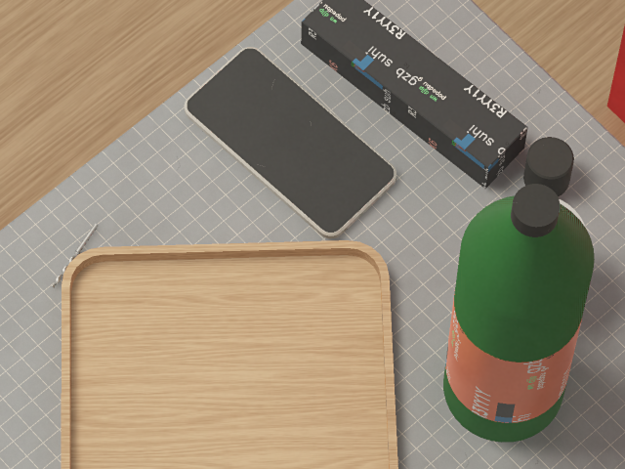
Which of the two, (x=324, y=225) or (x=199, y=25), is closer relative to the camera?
(x=324, y=225)

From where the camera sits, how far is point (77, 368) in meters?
2.121

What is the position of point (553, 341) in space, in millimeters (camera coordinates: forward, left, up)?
(1941, -160, -71)

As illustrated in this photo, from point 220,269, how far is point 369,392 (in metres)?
0.146

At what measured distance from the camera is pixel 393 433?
2089 mm

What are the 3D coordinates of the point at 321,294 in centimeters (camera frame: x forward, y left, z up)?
(214.7, -0.7, -4.4)

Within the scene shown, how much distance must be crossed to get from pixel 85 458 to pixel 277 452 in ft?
0.452

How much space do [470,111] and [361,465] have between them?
28.0cm

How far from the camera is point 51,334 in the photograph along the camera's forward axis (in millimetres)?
2135

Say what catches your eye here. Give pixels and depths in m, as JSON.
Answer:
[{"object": "cylinder", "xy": [549, 164], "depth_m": 2.153}, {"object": "box", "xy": [415, 87], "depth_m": 2.179}]

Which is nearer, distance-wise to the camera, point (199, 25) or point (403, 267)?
point (403, 267)

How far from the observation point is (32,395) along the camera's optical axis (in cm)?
211.6

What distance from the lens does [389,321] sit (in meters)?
2.124

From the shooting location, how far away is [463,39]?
7.342ft

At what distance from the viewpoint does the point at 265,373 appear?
2.121 meters

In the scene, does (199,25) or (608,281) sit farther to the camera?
(199,25)

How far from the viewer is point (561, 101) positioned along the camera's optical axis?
2.217m

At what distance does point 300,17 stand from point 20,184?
0.882 metres
